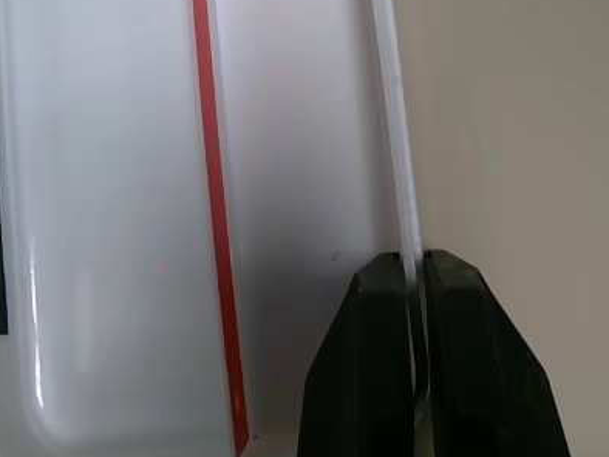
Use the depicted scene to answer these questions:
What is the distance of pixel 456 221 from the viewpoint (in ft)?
0.396

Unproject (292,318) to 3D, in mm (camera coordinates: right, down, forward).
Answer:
(-2, 18, 119)

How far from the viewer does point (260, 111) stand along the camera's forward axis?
0.411 feet

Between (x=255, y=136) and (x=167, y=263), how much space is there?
3.0 cm

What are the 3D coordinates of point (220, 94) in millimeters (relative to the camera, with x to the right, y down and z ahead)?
(-17, -27, 126)

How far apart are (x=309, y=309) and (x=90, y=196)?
1.92 inches

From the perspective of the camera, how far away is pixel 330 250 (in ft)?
0.395

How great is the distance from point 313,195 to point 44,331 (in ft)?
0.190

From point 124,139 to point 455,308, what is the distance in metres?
0.075

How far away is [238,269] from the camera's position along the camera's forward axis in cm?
12.1

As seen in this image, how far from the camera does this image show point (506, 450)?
66 millimetres

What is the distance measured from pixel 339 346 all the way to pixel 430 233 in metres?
0.041

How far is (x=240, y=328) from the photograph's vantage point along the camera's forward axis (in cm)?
11.9

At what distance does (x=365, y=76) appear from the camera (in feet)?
0.409

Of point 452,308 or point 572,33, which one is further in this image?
point 572,33

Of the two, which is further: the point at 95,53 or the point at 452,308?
the point at 95,53

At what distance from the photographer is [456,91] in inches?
4.93

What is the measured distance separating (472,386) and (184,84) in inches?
3.32

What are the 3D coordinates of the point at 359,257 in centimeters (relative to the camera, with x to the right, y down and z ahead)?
(1.1, 0.6, 12.0)

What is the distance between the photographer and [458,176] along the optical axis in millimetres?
122

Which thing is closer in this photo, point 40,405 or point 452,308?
point 452,308
